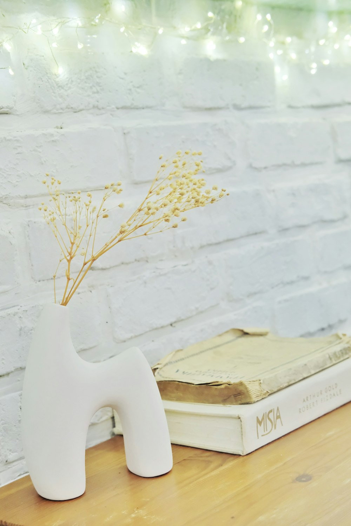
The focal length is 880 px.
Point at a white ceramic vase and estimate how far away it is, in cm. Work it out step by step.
Pixel: (75, 408)
Endpoints: (35, 329), (141, 476)
Apparent size = sqrt((141 - 35)^2 + (476 - 329)^2) = 181 px
True size ≈ 16.0 cm
Distance from the camera = focal length * true size / apparent size = 880 * 16.0 / 181 = 77.8 cm
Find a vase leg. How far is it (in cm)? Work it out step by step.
Pixel: (142, 418)
Endpoints: (129, 350), (152, 476)
Apparent size = sqrt((152 - 129)^2 + (476 - 350)^2) = 128 px
True size ≈ 11.8 cm
Distance from the camera = focal length * true size / apparent size = 880 * 11.8 / 128 = 81.1 cm
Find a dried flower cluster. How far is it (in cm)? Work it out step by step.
Pixel: (143, 221)
Endpoints: (58, 242), (203, 179)
Apparent size = sqrt((203 - 58)^2 + (242 - 179)^2) = 158 px
True size ≈ 16.2 cm
Distance from the camera = focal length * true size / apparent size = 880 * 16.2 / 158 = 90.2 cm
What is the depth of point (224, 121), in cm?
106.3
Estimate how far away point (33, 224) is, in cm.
87.2
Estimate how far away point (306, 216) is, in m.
1.173
